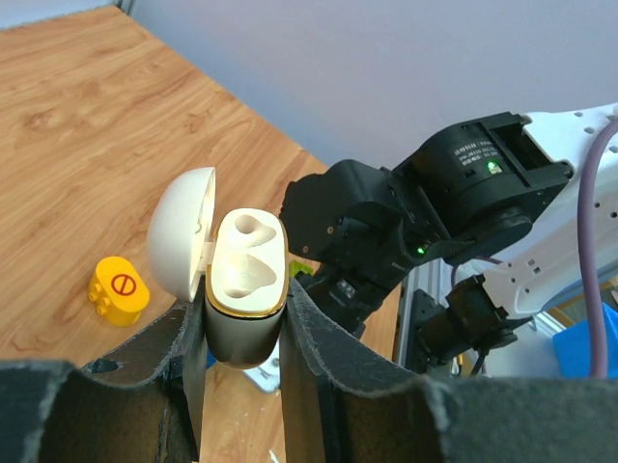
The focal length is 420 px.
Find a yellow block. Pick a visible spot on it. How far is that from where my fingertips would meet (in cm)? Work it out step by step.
Where the fingertips would meet: at (246, 284), depth ≈ 14.9 cm
Yellow block: at (118, 289), depth ≈ 39.3 cm
Forward = object depth - fingertip depth = 39.3 - 14.9 = 24.4 cm
Right of the fingertips ≈ -12.3 cm
Down from the fingertips ≈ 3.4 cm
Total distance = √(forward² + right² + down²) = √(24.4² + (-12.3)² + 3.4²) = 27.5 cm
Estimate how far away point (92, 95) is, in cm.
59.2
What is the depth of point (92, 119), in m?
0.563
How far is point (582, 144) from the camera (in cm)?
26.7
